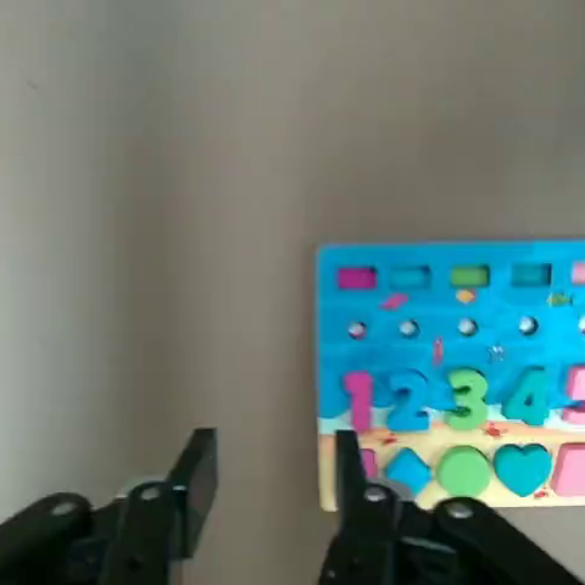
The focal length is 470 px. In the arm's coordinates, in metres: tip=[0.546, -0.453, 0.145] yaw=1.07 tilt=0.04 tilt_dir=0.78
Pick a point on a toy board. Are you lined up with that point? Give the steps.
Toy board: at (499, 372)
Spot straight below the gripper: (284, 345)
Offset right in the picture ≈ 0.138 m
Offset up in the picture ≈ -0.017 m
Picture right, in the arm's axes = (cos(yaw), sin(yaw)) = (cos(1.07), sin(1.07)) = (0.480, 0.877)
Picture up, in the arm's axes = (-sin(yaw), cos(yaw)) = (-0.877, 0.480)
Move = offset right * picture right + offset up * picture up = 0.138 * (0.480, 0.877) + (-0.017) * (-0.877, 0.480) = (0.081, 0.113) m
New position = tip + move = (0.546, -0.453) + (0.081, 0.113) = (0.627, -0.340) m
Length of the move = sqrt(0.081^2 + 0.113^2) = 0.139 m
Lined up (within 0.02 m)? 0.139 >= 0.02, so no
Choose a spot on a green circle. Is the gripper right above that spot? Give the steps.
Green circle: at (463, 468)
Spot straight below the gripper: (284, 345)
Offset right in the picture ≈ 0.116 m
Offset up in the picture ≈ -0.080 m
Picture right, in the arm's axes = (cos(yaw), sin(yaw)) = (cos(1.07), sin(1.07)) = (0.480, 0.877)
Picture up, in the arm's axes = (-sin(yaw), cos(yaw)) = (-0.877, 0.480)
Move = offset right * picture right + offset up * picture up = 0.116 * (0.480, 0.877) + (-0.080) * (-0.877, 0.480) = (0.126, 0.063) m
New position = tip + move = (0.546, -0.453) + (0.126, 0.063) = (0.672, -0.390) m
Length of the move = sqrt(0.126^2 + 0.063^2) = 0.141 m
Lined up (within 0.02 m)? 0.141 >= 0.02, so no
